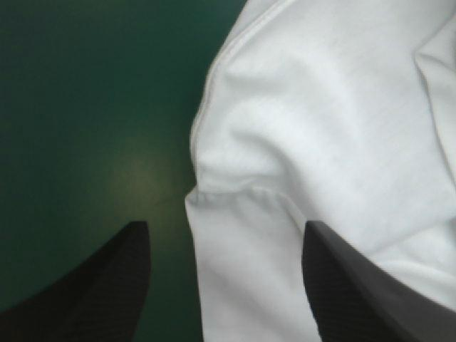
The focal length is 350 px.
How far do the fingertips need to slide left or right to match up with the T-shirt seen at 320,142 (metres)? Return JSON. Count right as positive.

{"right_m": 0.042}

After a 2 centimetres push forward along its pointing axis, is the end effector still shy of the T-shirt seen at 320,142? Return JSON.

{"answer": true}

